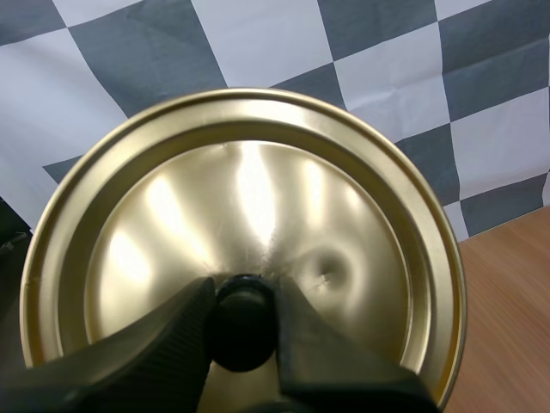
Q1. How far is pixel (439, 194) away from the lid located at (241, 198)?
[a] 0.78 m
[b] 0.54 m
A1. b

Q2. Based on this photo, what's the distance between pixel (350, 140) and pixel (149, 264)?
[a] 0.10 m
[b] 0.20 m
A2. a

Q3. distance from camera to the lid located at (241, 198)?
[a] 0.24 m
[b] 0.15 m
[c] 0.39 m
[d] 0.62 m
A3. b

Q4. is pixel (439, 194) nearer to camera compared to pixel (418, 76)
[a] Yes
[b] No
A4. b

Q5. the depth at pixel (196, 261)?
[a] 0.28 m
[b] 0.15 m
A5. b

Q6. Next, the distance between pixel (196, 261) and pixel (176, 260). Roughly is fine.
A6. 0.01 m.

